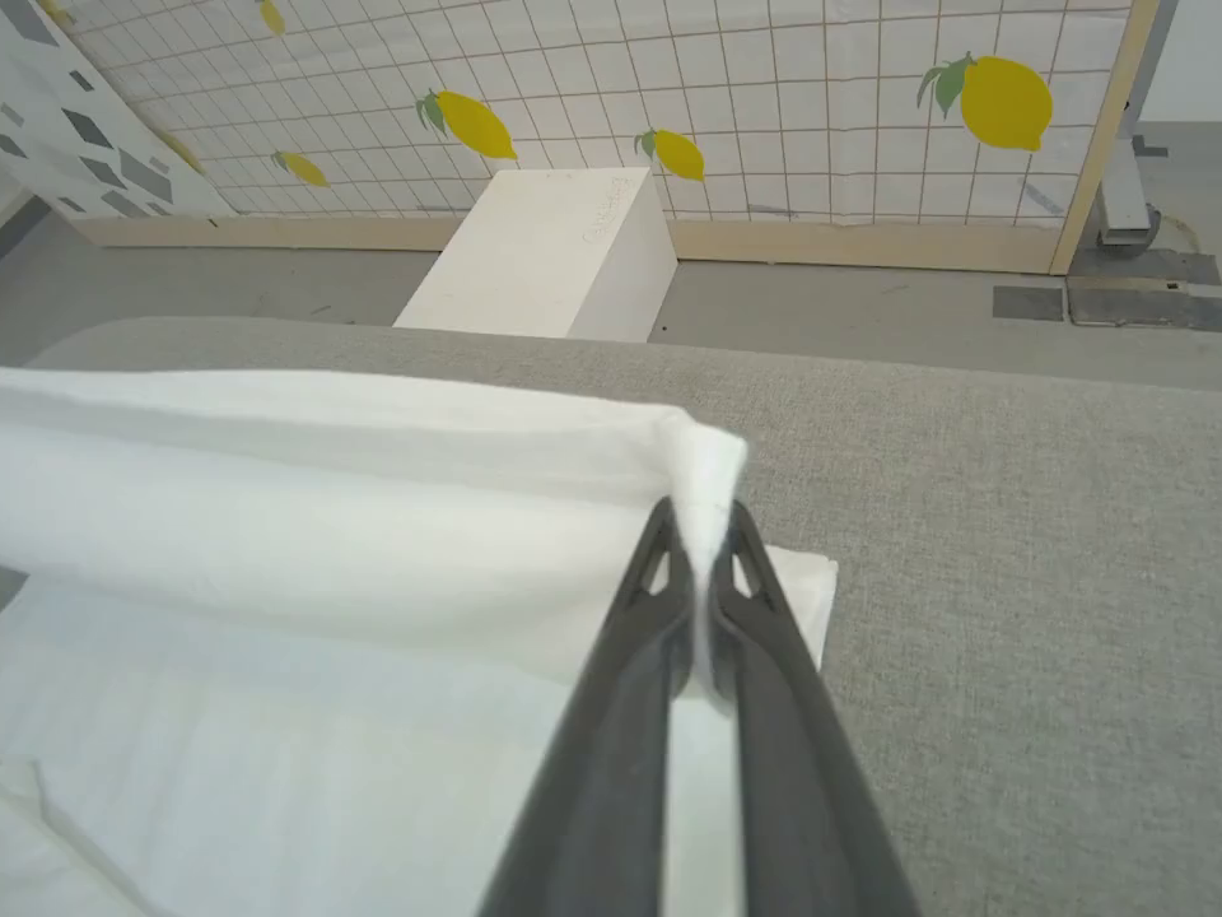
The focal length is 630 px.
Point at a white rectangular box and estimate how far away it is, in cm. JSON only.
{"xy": [555, 265], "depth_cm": 67.4}
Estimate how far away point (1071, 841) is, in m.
0.155
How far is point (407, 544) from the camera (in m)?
0.152
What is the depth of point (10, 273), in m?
1.364
